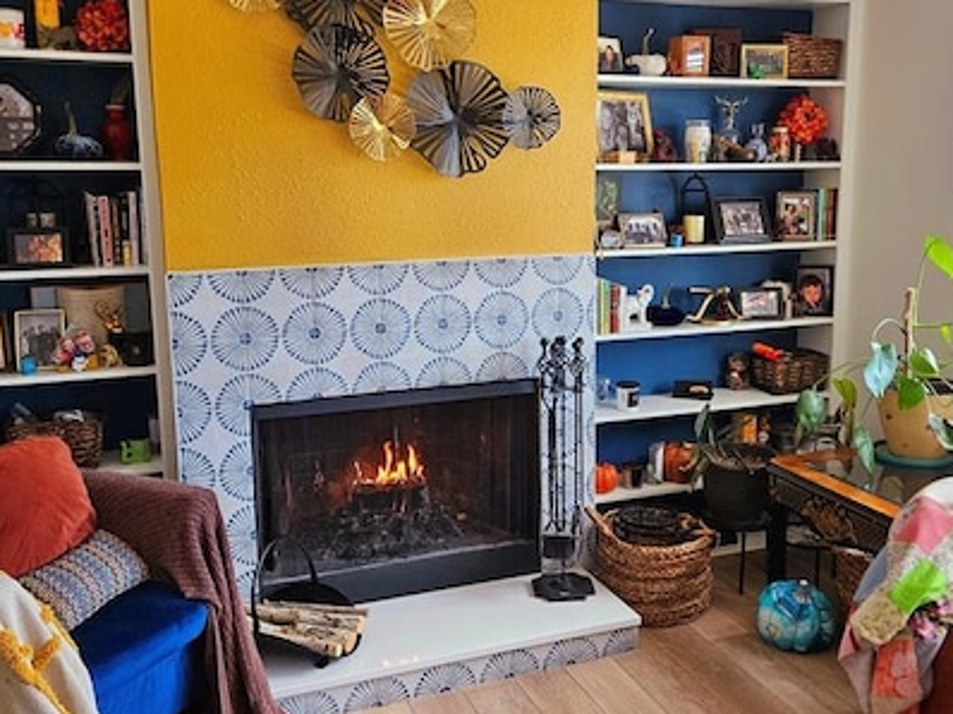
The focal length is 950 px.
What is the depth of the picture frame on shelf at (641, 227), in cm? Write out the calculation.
Edges: (619, 229), (666, 229)
Real span ≈ 18.3 cm
Span in pixels = 666 - 619 = 47 px
Depth = focal length × real span / span in pixels = 950 × 18.3 / 47 = 369.9 cm
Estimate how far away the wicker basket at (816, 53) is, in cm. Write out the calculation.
Edges: (787, 56), (842, 56)
Real span ≈ 22.0 cm
Span in pixels = 842 - 787 = 55 px
Depth = focal length × real span / span in pixels = 950 × 22.0 / 55 = 380.0 cm
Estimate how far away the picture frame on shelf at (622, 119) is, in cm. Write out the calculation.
Edges: (624, 91), (624, 151)
Real span ≈ 22.9 cm
Span in pixels = 151 - 91 = 60 px
Depth = focal length × real span / span in pixels = 950 × 22.9 / 60 = 362.6 cm
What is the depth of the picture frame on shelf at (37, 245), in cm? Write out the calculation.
Edges: (7, 246), (66, 247)
Real span ≈ 17.3 cm
Span in pixels = √((66 - 7)² + (247 - 246)²) = 59 px
Depth = focal length × real span / span in pixels = 950 × 17.3 / 59 = 278.6 cm
